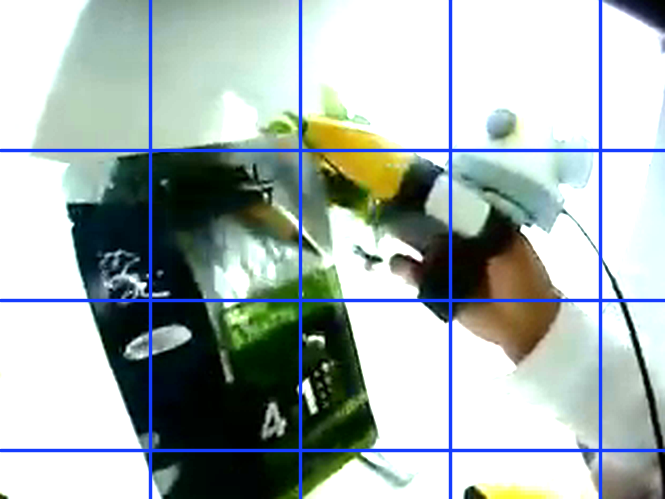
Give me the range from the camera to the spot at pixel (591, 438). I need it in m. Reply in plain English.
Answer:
Approximately 0.3m.
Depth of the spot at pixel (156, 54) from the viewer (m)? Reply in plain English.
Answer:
Depth: 2.8m.
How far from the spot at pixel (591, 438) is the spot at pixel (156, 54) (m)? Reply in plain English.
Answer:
3.2m
